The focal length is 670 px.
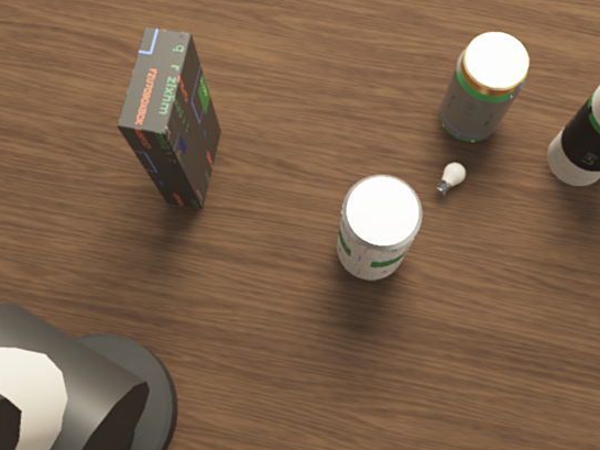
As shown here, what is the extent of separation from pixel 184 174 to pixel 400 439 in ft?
1.016

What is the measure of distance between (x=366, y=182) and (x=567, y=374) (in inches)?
10.75

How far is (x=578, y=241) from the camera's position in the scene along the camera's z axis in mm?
666

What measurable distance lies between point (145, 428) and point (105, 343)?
85 mm

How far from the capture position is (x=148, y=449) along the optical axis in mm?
583

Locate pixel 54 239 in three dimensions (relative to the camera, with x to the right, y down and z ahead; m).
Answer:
(-0.246, 0.014, 0.675)

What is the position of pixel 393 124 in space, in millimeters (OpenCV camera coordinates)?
(98, -105, 705)

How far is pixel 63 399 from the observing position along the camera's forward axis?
0.421m

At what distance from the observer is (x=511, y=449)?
611 millimetres

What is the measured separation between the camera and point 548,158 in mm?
687

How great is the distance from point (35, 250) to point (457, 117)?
1.438ft

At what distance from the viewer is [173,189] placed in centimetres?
63.5

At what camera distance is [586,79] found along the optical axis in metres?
0.716

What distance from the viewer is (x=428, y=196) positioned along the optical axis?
682 millimetres

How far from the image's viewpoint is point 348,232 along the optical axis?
550mm

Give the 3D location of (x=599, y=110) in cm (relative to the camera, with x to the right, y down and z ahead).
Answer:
(25.4, -9.7, 56.9)
